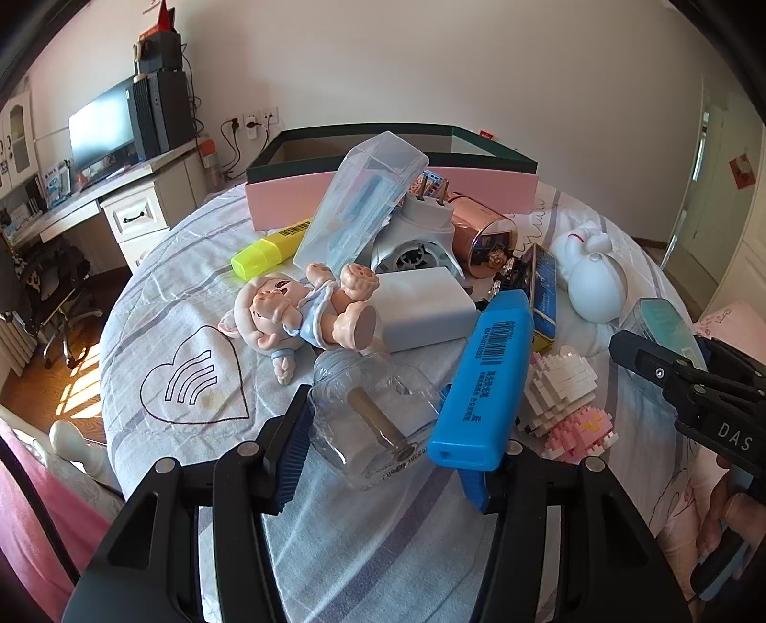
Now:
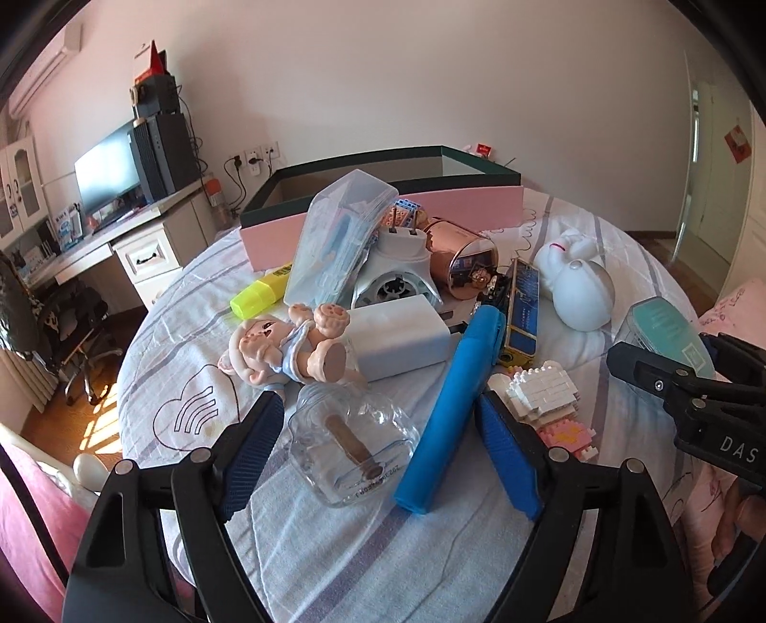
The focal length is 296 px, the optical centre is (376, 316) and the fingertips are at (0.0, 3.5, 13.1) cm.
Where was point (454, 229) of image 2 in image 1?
[477, 207]
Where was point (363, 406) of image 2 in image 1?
[385, 379]
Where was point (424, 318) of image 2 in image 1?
[449, 291]
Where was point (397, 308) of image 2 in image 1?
[420, 278]
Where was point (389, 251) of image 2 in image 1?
[415, 219]
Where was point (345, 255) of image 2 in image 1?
[375, 216]
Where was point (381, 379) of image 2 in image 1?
[400, 351]
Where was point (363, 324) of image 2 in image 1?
[386, 290]
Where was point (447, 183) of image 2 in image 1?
[465, 161]
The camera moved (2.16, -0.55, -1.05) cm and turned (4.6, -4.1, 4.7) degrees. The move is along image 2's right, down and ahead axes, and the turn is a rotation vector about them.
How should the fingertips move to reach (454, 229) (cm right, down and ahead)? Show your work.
Match in image 1: (477, 207)
Lens distortion: too large to triangulate
Depth ≈ 19.8 cm
Right of the camera ≈ 5.5 cm
Down from the camera ≈ -6.1 cm
From the fingertips = (right, down, depth) - fingertips = (5.5, -6.1, 19.8) - (0.0, 3.5, 13.1) = (5.5, -9.6, 6.7) cm
Between the fingers? no
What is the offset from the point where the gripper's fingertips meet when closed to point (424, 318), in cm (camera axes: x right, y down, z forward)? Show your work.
Match in image 1: (449, 291)
Lens distortion: small
With the camera's turn undone = (449, 291) rotated by (-4.6, 4.1, -4.7) degrees = (470, 308)
Shift in x = 470 - 424 = 46 px
Pixels from centre = 470 - 376 = 94 px
Depth = (focal length * move right - pixels from centre * move ahead) / shift = (296 * 2.16 - 94 * (-1.05)) / 46 = (639.36 - (-98.7)) / 46 = 738.06 / 46 = 16.0 cm
Right of the camera = (x - centre x) * depth / focal length = (424 - 376) * 16.0 / 296 = 2.6 cm
Down from the camera = (y - centre y) * depth / focal length = (318 - 316) * 16.0 / 296 = 0.1 cm
From the fingertips = (right, down, depth) - fingertips = (2.6, 0.1, 16.0) - (0.0, 3.5, 13.1) = (2.6, -3.4, 2.9) cm
Between the fingers? no
